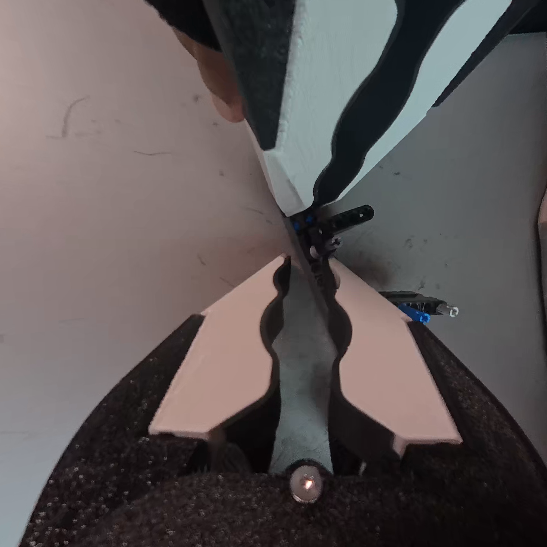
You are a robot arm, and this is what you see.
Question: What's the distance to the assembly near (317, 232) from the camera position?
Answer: Approx. 13.9cm

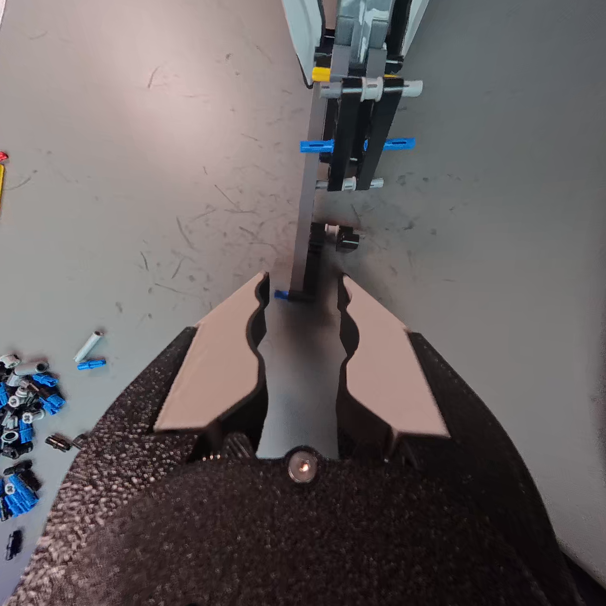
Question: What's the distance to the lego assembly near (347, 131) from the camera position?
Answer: Approx. 11.1cm

